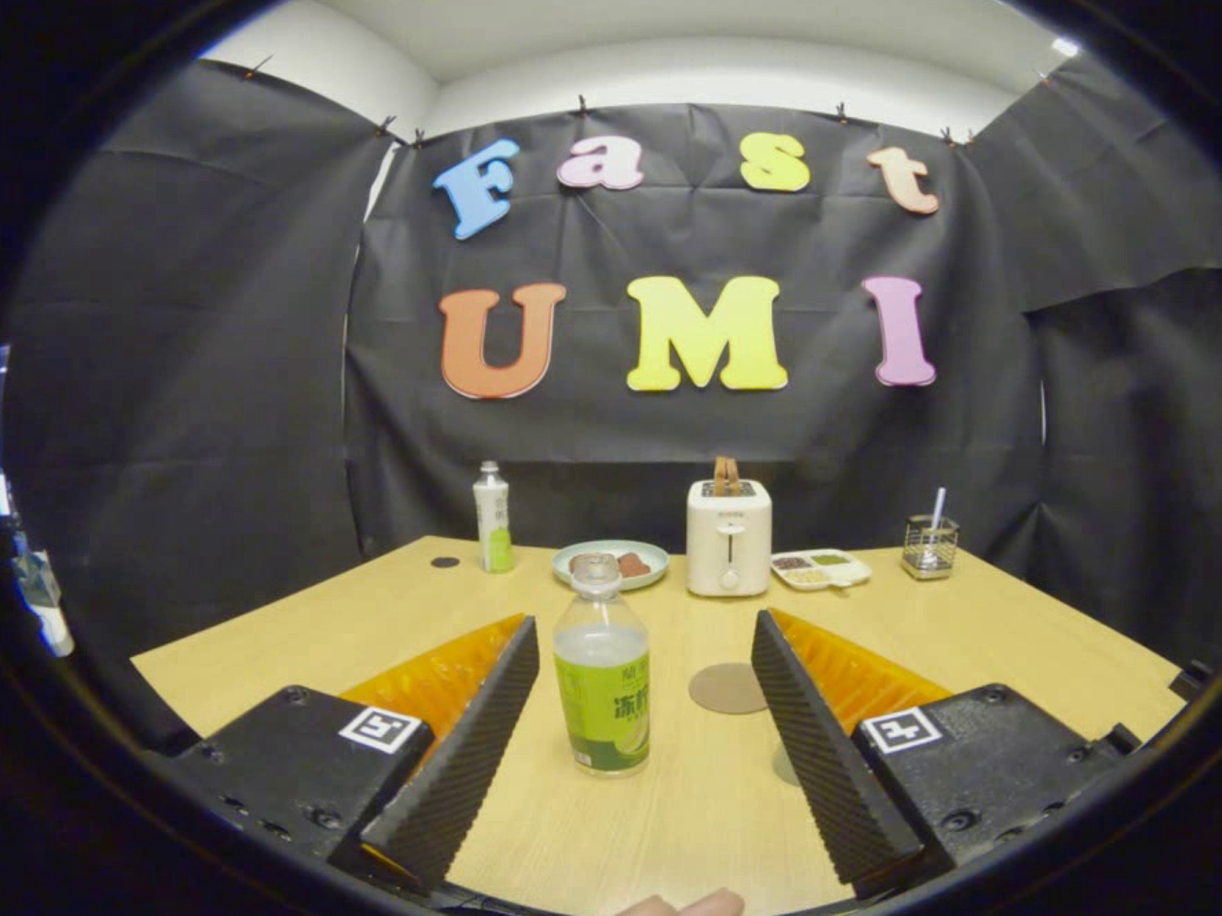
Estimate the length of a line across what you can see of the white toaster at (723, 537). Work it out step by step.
Real span: about 11.8 cm
Edges: (686, 537), (770, 537)
Span in pixels = 770 - 686 = 84 px
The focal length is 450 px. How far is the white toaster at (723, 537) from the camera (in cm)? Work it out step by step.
Distance from the camera = focal length * real span / span in pixels = 450 * 11.8 / 84 = 63.2 cm
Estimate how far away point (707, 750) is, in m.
0.25
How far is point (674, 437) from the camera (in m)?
0.92
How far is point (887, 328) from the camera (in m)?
0.88
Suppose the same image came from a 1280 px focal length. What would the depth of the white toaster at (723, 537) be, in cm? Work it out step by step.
Distance from the camera = focal length * real span / span in pixels = 1280 * 11.8 / 84 = 179.8 cm
